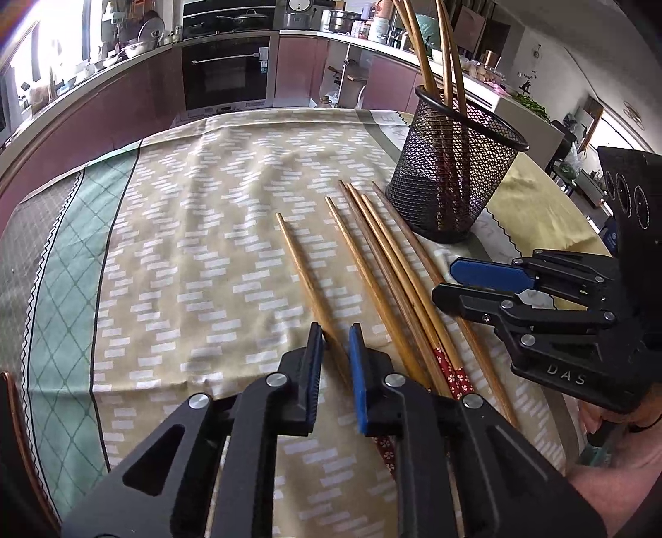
> What's the distance from my viewpoint to the spot at x=201, y=133? (Unit: cm) Format: JSON
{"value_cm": 22.6}
> How far from the spot at x=283, y=218 is the spot at x=492, y=372? (Unit: cm) Format: JSON
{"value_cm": 17.3}
> camera to the spot at x=321, y=76 distance pls
(Unit: cm) Format: JSON
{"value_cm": 173.0}
> Estimate, in the real 3D scene, the distance from the spot at x=531, y=239 to the spot at x=201, y=133. (Unit: cm) Format: JSON
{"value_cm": 38.3}
> Which would the camera see as farther away: the spot at x=492, y=372 or the spot at x=531, y=239? Format: JSON
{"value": "spot at x=531, y=239"}
> Please report the distance between the lens and the spot at x=455, y=257. (Unit: cm) Format: JSON
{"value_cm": 17.8}
